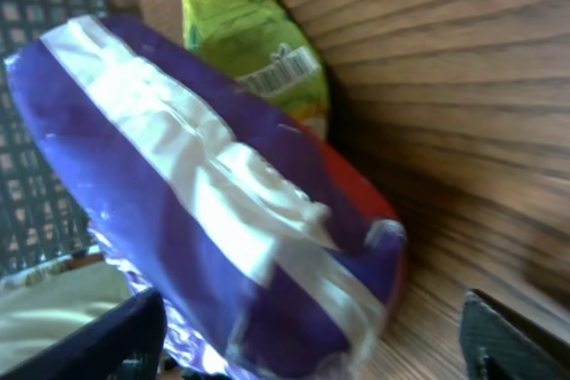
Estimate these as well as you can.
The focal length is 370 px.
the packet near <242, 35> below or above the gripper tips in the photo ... above
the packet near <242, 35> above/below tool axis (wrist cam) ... 58 mm up
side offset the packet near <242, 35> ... 31 mm to the left
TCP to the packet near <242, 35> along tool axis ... 101 mm
